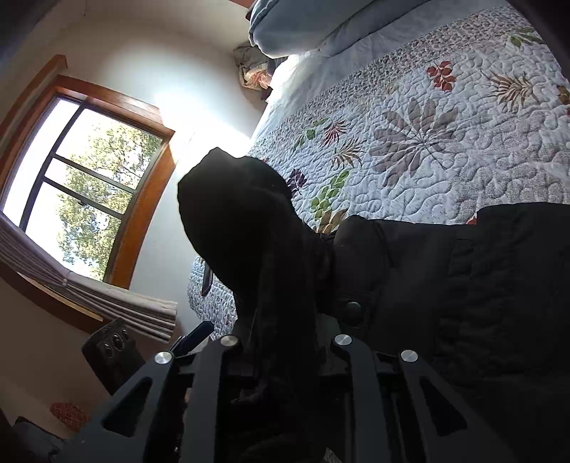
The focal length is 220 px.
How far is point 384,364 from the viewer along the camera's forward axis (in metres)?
0.07

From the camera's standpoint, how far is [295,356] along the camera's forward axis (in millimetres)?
76

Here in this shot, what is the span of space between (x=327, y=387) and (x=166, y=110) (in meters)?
1.88

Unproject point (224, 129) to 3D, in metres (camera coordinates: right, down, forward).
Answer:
(-0.488, -0.921, 1.558)

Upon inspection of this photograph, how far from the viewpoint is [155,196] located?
4.279ft

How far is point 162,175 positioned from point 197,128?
46.1 cm

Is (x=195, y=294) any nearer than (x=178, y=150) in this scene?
Yes

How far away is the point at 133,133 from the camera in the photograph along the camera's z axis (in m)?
1.23

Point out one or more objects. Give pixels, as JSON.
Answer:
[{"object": "window", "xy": [82, 185]}]

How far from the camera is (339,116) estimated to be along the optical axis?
0.45 meters

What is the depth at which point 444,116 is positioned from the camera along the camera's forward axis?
0.21 metres

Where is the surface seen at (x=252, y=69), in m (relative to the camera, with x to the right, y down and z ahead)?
(-0.283, -1.502, 1.449)

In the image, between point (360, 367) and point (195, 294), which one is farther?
point (195, 294)

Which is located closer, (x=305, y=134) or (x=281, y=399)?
(x=281, y=399)

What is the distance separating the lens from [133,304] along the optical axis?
972mm

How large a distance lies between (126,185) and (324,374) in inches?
66.50

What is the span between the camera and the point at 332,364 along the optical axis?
0.240 feet

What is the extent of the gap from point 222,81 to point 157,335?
6.692 ft
